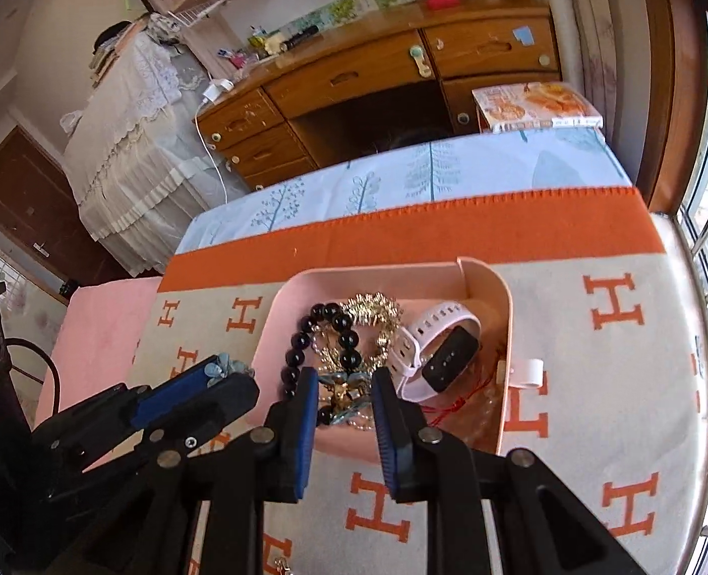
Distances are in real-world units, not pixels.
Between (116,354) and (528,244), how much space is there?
96.9 cm

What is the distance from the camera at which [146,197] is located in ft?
3.869

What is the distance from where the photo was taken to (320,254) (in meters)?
0.313

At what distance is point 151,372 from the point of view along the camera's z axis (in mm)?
347

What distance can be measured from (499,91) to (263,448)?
0.720 m

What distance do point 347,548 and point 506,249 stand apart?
0.841 feet

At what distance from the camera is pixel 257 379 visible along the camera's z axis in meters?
0.218

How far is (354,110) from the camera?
101.0 cm

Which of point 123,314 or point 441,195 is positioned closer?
point 441,195

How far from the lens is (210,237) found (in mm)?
451

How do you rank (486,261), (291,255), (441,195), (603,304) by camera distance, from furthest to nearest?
1. (291,255)
2. (441,195)
3. (486,261)
4. (603,304)

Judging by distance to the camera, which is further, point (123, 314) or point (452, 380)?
point (123, 314)

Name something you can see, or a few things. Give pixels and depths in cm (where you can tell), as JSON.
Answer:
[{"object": "bracelet", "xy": [327, 321]}, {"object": "tray", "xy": [488, 271], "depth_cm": 17.5}, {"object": "blanket", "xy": [594, 402], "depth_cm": 14.2}]

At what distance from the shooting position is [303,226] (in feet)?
1.148

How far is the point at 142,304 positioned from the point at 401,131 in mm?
1097

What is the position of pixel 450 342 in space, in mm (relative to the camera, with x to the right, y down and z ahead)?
(62, 35, 187)

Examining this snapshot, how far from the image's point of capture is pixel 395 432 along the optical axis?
0.081 metres

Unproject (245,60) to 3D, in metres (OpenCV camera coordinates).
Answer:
(-0.452, -0.978, 0.991)
